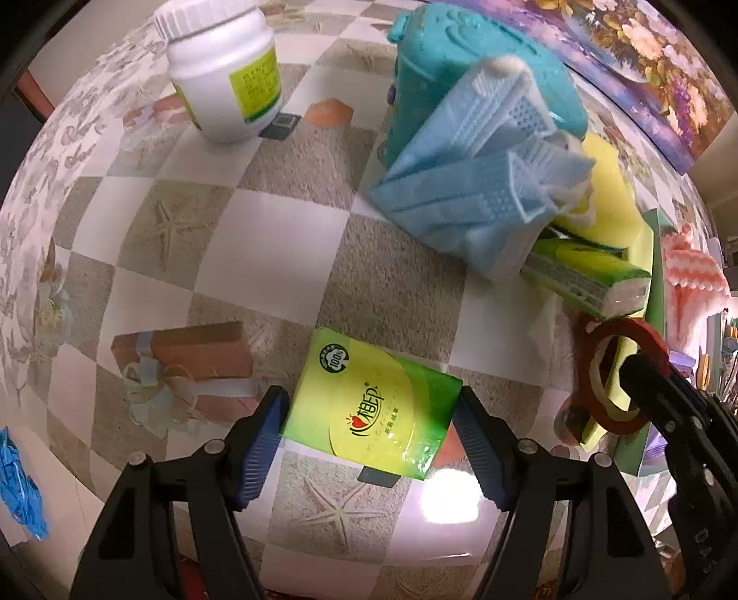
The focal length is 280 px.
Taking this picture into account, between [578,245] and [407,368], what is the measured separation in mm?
109

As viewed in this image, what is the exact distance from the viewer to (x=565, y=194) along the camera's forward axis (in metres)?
0.07

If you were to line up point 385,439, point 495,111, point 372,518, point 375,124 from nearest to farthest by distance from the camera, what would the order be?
point 495,111
point 385,439
point 372,518
point 375,124

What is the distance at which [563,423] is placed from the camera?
140mm

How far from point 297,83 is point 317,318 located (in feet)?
0.56

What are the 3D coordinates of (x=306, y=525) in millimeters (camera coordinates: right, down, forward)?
(-33, 111, 119)

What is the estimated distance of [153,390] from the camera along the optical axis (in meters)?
0.12

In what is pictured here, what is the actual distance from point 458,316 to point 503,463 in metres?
0.08

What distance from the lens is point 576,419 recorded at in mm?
141

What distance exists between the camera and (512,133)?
0.07 m

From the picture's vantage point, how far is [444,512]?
12.7 cm

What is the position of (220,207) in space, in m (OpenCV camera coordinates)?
(-0.081, -0.060, 0.131)

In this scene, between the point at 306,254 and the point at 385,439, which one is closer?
the point at 385,439

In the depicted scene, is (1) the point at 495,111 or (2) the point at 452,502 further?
(2) the point at 452,502

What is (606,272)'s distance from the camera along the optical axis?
0.09 m

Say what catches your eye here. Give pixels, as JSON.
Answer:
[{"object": "blue glove", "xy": [19, 480]}, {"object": "teal container", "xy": [461, 60]}, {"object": "red tape roll", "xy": [618, 374]}, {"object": "white bottle", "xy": [226, 69]}]

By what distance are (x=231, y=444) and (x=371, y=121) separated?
18.5cm

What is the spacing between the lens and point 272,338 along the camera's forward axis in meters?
0.13
